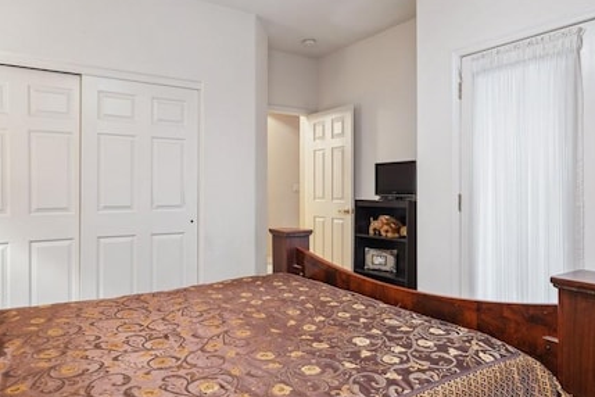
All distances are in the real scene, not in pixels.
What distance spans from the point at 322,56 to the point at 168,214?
117 inches

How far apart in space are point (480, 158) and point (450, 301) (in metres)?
1.62

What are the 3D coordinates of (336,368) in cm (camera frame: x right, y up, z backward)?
(10, -45, -115)

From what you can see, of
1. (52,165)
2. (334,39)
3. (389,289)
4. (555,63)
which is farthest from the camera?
(334,39)

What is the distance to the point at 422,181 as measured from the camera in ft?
11.0

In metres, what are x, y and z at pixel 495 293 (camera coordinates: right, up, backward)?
(1.30, -0.62, -2.92)

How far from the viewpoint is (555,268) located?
263 cm

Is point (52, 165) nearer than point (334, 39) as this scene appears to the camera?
Yes

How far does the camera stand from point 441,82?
320 cm

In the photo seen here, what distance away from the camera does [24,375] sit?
3.44 ft

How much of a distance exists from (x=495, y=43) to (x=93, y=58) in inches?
115

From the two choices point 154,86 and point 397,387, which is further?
point 154,86

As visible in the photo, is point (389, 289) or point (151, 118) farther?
point (151, 118)

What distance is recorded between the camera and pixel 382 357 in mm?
1221

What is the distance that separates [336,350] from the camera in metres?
1.27

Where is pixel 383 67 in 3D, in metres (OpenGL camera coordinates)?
(0.91, 1.41, -4.57)

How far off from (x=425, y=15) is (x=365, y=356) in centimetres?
286

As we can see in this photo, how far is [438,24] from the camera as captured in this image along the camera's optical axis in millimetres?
3182

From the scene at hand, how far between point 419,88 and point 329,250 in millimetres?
2317

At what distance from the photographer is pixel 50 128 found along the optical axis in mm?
3049

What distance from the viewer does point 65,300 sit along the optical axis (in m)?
3.10

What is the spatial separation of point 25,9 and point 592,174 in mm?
3821

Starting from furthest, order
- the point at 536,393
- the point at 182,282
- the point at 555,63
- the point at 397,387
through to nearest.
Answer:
the point at 182,282, the point at 555,63, the point at 536,393, the point at 397,387
